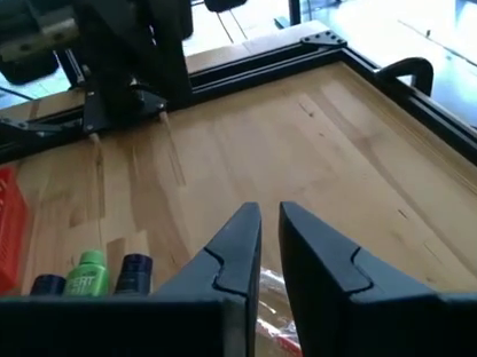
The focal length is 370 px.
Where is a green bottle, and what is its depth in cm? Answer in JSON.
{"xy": [87, 280], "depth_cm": 34.2}
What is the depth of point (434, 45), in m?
2.319
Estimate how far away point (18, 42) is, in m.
0.223
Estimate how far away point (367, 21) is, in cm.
275.2
